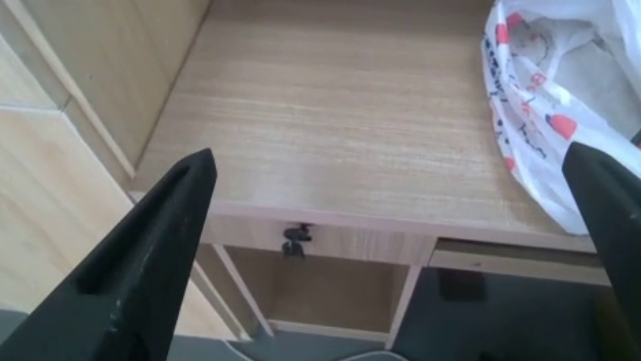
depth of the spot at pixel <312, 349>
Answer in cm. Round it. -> ~104 cm
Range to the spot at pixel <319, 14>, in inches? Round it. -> ~23 in
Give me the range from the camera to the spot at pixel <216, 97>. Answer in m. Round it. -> ~0.51 m
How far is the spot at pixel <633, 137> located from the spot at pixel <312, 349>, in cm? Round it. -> ~82 cm
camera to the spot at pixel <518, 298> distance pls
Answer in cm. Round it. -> ~107 cm
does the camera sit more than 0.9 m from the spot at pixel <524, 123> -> No
